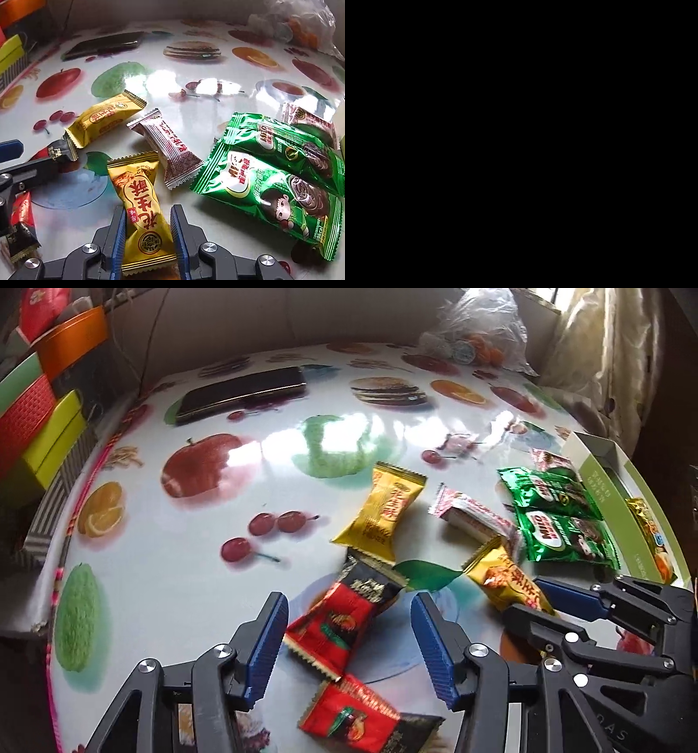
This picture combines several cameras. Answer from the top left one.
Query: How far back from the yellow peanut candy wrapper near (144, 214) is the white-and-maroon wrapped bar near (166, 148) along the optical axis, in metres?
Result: 0.035 metres
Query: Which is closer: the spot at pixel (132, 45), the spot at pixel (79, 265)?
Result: the spot at pixel (79, 265)
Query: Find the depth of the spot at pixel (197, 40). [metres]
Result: 0.321 metres
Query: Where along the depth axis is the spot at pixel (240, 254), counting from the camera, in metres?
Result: 0.104 metres
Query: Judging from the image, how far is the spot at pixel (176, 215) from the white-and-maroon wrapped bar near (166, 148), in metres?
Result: 0.052 metres
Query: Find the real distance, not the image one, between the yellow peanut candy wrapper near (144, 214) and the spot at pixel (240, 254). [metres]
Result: 0.069 metres
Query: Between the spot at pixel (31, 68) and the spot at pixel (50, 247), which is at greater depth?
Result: the spot at pixel (31, 68)
